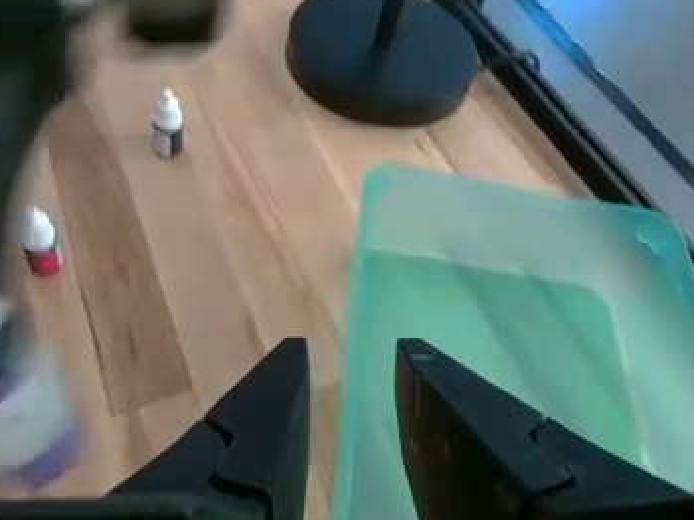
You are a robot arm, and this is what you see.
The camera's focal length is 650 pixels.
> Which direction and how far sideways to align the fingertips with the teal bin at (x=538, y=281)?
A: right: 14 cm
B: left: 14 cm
A
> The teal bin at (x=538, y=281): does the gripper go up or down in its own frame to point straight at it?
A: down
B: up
A
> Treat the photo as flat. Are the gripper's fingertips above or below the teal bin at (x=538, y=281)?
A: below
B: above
A
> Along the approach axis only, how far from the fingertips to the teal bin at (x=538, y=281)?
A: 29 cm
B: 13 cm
A
